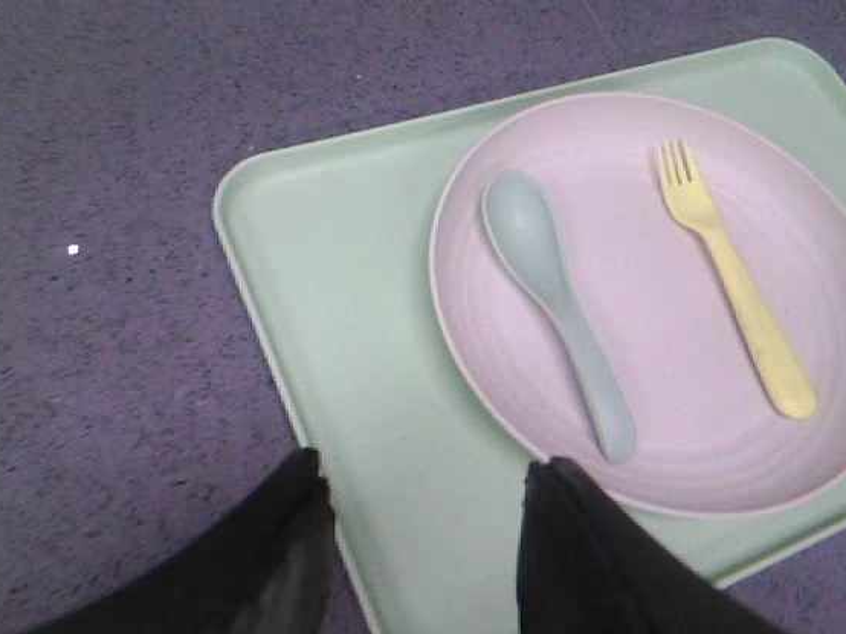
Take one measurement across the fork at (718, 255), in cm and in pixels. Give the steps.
Real span ≈ 16.1 cm
Edges: (661, 146), (802, 416)
Apparent span = √((802 − 661)² + (416 − 146)²) = 305 px
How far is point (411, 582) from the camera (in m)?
0.30
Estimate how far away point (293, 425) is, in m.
0.31
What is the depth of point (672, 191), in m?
0.40
